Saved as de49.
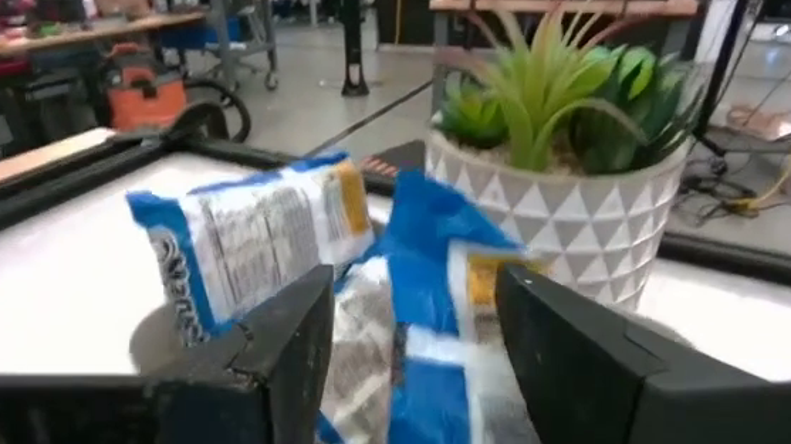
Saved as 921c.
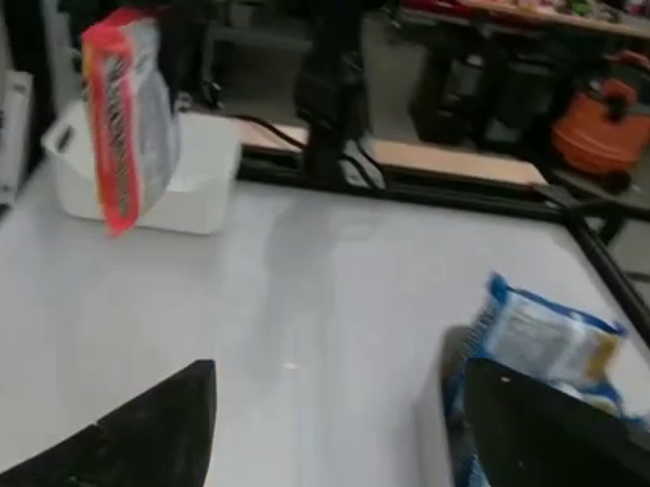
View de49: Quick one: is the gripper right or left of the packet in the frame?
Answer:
Right
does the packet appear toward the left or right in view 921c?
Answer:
Left
